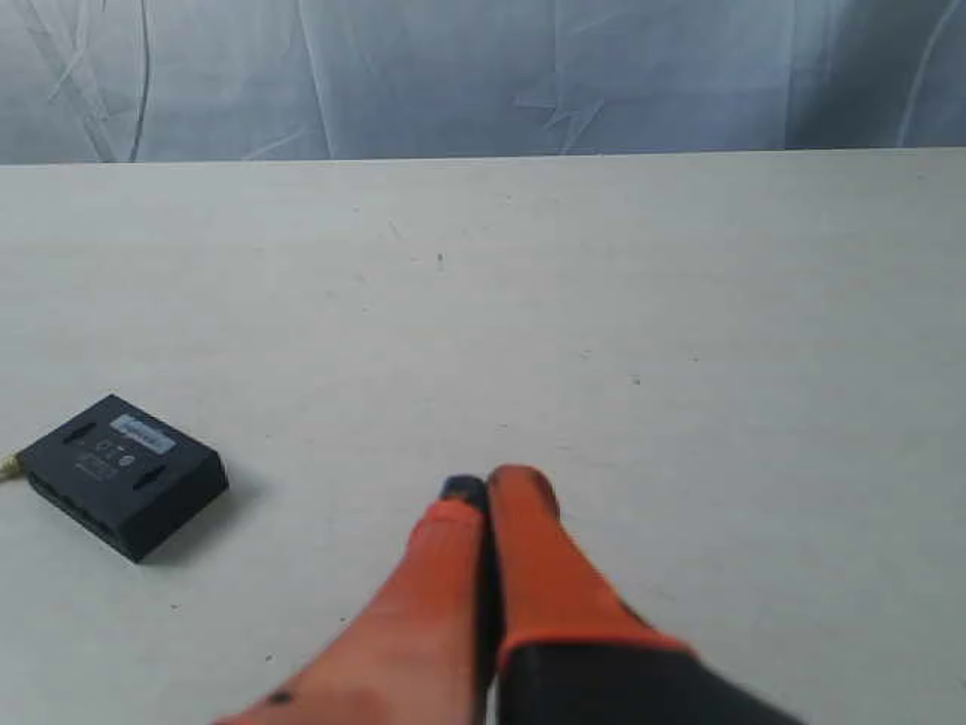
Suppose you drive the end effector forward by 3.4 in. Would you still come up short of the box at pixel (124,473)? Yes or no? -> yes
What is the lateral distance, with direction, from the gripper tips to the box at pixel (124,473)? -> left 16.1 cm
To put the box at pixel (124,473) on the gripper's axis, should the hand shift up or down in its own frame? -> down
